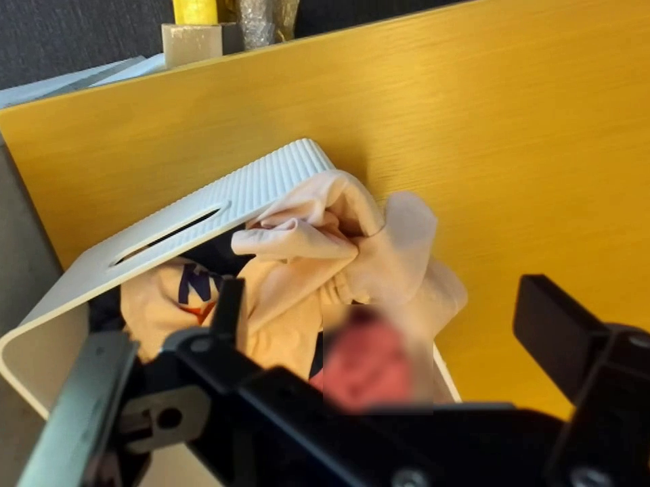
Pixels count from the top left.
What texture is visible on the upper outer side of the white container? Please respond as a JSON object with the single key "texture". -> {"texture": "ribbed"}
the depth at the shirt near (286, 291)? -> 365 mm
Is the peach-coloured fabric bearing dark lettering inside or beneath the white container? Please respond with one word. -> Inside
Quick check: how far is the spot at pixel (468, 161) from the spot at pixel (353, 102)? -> 131 mm
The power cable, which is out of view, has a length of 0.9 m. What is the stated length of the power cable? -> 0.9 m
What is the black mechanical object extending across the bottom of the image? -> It is a gripper.
